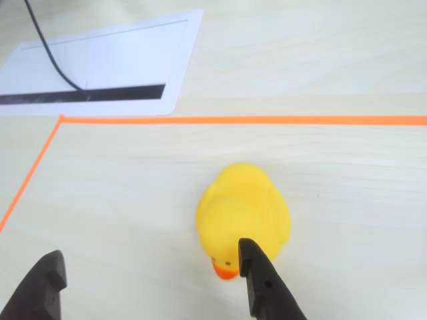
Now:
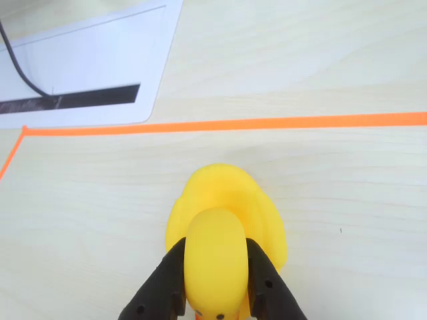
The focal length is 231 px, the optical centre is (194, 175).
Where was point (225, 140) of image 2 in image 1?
[236, 131]
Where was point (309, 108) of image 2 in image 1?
[304, 108]
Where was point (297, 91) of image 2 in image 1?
[296, 94]
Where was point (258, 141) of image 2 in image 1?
[263, 132]
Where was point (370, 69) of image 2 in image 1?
[354, 79]
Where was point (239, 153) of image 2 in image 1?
[247, 141]
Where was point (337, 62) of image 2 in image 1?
[329, 73]
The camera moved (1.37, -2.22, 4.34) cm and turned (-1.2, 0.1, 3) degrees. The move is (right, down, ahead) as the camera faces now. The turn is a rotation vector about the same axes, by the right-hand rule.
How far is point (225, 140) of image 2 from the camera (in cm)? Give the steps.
Same point in image 1: (236, 131)
Lens distortion: small
With the camera's turn undone = (236, 131) rotated by (1.2, -0.1, -3) degrees = (233, 124)
Parallax in y = 124 - 140 = -16 px
Pixels from centre = 124 - 175 = -51 px
Depth = (focal length * move down - pixels from centre * move ahead) / parallax = (231 * (-2.22) - (-51) * 4.34) / (-16) = (-512.82 - (-221.34)) / (-16) = -291.48 / (-16) = 18.2 cm
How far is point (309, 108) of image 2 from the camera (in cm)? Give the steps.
Same point in image 1: (304, 108)
Lens distortion: small
With the camera's turn undone = (304, 108) rotated by (1.2, -0.1, -3) degrees = (300, 97)
Parallax in y = 97 - 108 = -11 px
Pixels from centre = 97 - 175 = -78 px
Depth = (focal length * move down - pixels from centre * move ahead) / parallax = (231 * (-2.22) - (-78) * 4.34) / (-11) = (-512.82 - (-338.52)) / (-11) = -174.3 / (-11) = 15.8 cm
